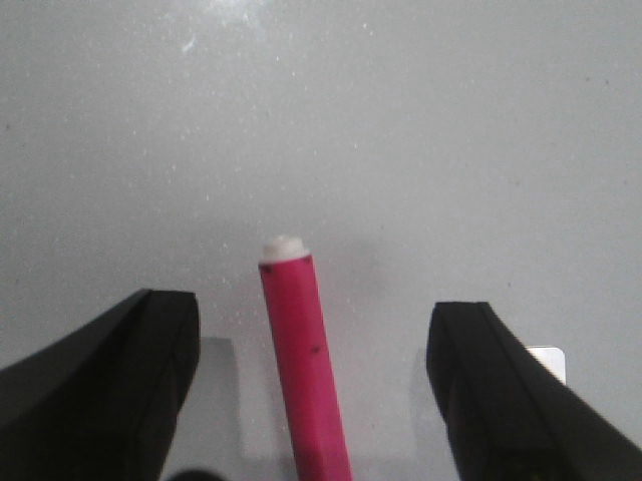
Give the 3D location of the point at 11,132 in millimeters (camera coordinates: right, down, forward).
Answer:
(-92, -26, 149)

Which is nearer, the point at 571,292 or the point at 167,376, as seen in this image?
the point at 167,376

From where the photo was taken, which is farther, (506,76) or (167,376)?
(506,76)

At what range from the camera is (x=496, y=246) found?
15.1cm

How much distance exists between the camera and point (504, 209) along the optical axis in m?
0.151

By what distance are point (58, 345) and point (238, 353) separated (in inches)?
2.74

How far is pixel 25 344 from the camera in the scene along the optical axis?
15.1 cm

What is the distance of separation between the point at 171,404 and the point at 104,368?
1.4 centimetres

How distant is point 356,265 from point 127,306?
0.071 metres

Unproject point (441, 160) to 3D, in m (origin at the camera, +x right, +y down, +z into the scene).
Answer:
(0.037, -0.018, 0.151)

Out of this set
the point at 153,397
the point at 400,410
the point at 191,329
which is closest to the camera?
the point at 153,397

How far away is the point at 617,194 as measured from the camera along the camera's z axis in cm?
15.1

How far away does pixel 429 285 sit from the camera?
15.0 cm

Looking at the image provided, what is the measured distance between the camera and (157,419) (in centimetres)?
8.4

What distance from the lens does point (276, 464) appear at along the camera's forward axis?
149 millimetres

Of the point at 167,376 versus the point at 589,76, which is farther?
the point at 589,76

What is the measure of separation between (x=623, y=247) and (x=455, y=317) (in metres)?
0.077

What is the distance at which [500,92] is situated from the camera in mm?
150

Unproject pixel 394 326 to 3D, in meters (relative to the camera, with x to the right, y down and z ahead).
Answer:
(0.022, 0.032, 0.149)

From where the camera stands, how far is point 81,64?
14.9 cm

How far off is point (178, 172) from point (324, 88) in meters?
0.052

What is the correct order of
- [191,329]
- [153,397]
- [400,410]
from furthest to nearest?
[400,410]
[191,329]
[153,397]

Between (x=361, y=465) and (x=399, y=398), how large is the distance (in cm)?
2.3
